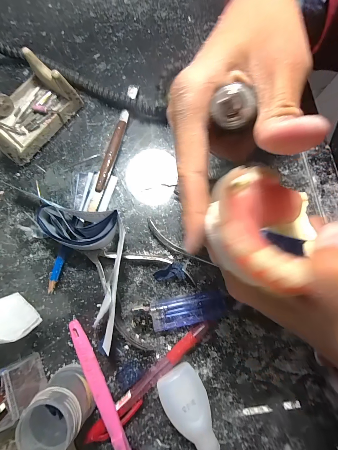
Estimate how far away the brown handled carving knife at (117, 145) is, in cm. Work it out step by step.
Edges: (135, 86), (98, 192)
True size across the view ≈ 12.2 cm
Size in pixels = √((135 − 98)² + (192 − 86)²) = 112 px
Focal length ≈ 230 px
Distance from the camera = focal length × true size / size in pixels = 230 × 12.2 / 112 = 25.1 cm
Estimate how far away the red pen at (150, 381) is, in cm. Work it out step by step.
Edges: (90, 443), (208, 326)
True size across the view ≈ 14.2 cm
Size in pixels = √((208 − 90)² + (443 − 326)²) = 166 px
Distance from the camera = focal length × true size / size in pixels = 230 × 14.2 / 166 = 19.7 cm
